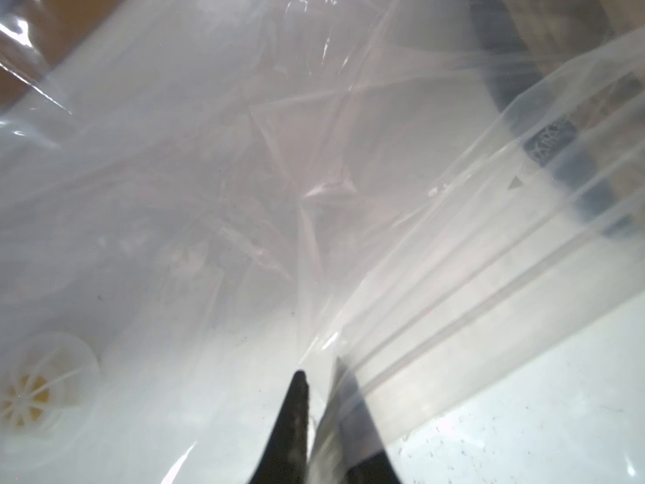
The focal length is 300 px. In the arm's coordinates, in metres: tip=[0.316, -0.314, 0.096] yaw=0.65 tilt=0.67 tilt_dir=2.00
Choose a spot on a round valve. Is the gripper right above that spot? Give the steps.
Round valve: pixel (41, 391)
Going straight down, the gripper lands at: (296, 333)
Offset right in the image ≈ -0.130 m
Offset up in the image ≈ -0.023 m
Image right, in the arm's axes = (cos(yaw), sin(yaw)) = (cos(0.65), sin(0.65)) = (0.796, 0.605)
Image up, in the arm's axes = (-sin(yaw), cos(yaw)) = (-0.605, 0.796)
Move = offset right · image right + offset up · image up = -0.130 · (0.796, 0.605) + (-0.023) · (-0.605, 0.796) = (-0.090, -0.097) m
Target = tip + move = (0.316, -0.314) + (-0.090, -0.097) = (0.226, -0.411) m
Distance to move = √((-0.090)² + (-0.097)²) = 0.132 m
Lined up (within 0.02 m)? 0.132 ≥ 0.02, so no
